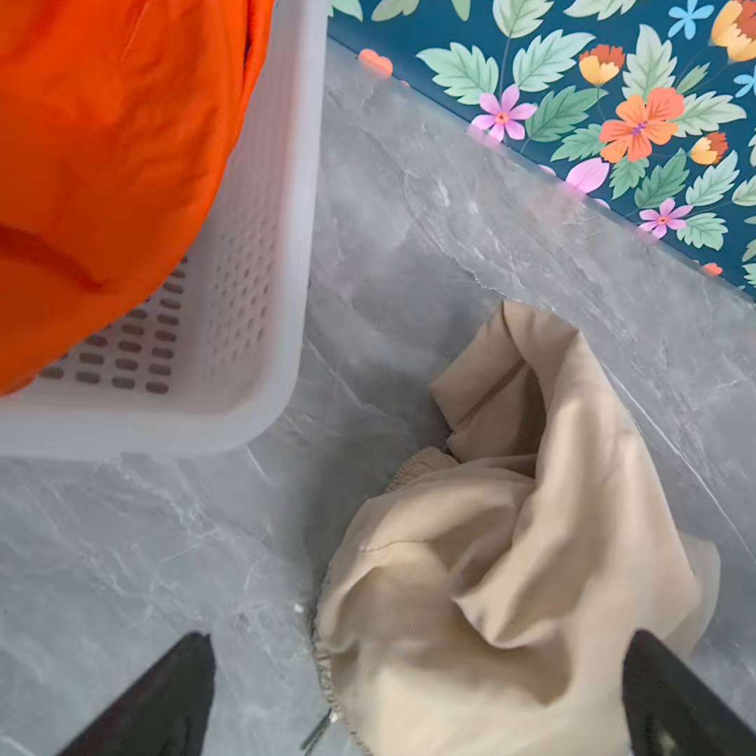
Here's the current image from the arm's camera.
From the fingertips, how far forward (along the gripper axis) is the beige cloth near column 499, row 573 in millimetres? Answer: 82 millimetres
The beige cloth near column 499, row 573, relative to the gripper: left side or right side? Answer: right
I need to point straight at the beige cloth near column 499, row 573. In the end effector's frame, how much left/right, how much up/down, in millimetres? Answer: 34 millimetres to the right and 65 millimetres down
